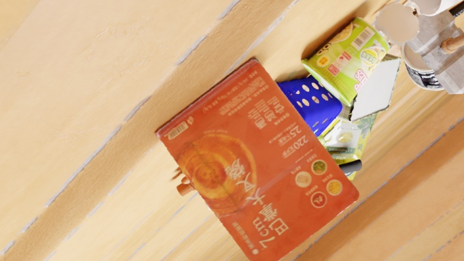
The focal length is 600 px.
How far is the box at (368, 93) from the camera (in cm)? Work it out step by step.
Endpoints: (400, 58), (351, 121)
Physical span ~ 14.9 cm
Apparent span = sqrt((400 - 351)**2 + (121 - 58)**2) = 80 px
Distance from the camera = focal length * physical span / apparent span = 600 * 14.9 / 80 = 111.8 cm
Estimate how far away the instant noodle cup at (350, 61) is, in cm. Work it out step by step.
Endpoints: (375, 29), (322, 86)
Physical span ~ 11.7 cm
Apparent span = sqrt((375 - 322)**2 + (86 - 29)**2) = 78 px
Distance from the camera = focal length * physical span / apparent span = 600 * 11.7 / 78 = 90.0 cm
